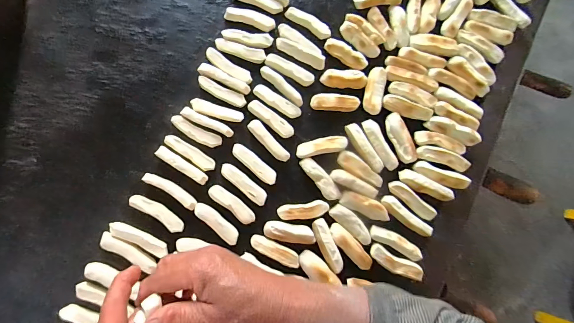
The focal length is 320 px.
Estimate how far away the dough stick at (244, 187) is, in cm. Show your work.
Edges: (222, 165), (265, 201)
Physical size ≈ 7.1 cm
Apparent size = √((265 - 222)² + (201 - 165)²) = 56 px
Distance from the camera = focal length × physical size / apparent size = 320 × 7.1 / 56 = 40.6 cm
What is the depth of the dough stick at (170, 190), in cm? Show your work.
Edges: (145, 173), (195, 205)
Physical size ≈ 7.4 cm
Apparent size = √((195 - 145)² + (205 - 173)²) = 59 px
Distance from the camera = focal length × physical size / apparent size = 320 × 7.4 / 59 = 40.1 cm
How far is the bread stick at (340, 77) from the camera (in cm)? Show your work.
Edges: (319, 78), (367, 79)
Physical size ≈ 6.5 cm
Apparent size = √((367 - 319)² + (79 - 78)²) = 48 px
Distance from the camera = focal length × physical size / apparent size = 320 × 6.5 / 48 = 43.3 cm
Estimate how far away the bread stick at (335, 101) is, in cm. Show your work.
Edges: (310, 100), (360, 104)
Physical size ≈ 6.6 cm
Apparent size = √((360 - 310)² + (104 - 100)²) = 50 px
Distance from the camera = focal length × physical size / apparent size = 320 × 6.6 / 50 = 42.2 cm
